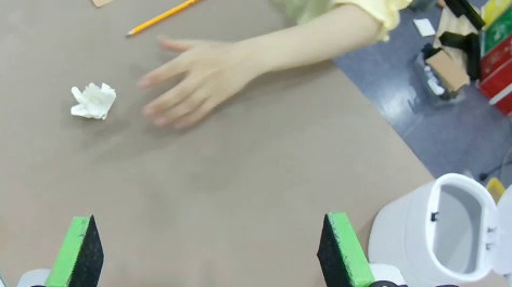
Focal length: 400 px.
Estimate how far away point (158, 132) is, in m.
0.532
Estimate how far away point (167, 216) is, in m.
0.483
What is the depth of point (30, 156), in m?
0.484
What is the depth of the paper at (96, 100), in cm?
55.1
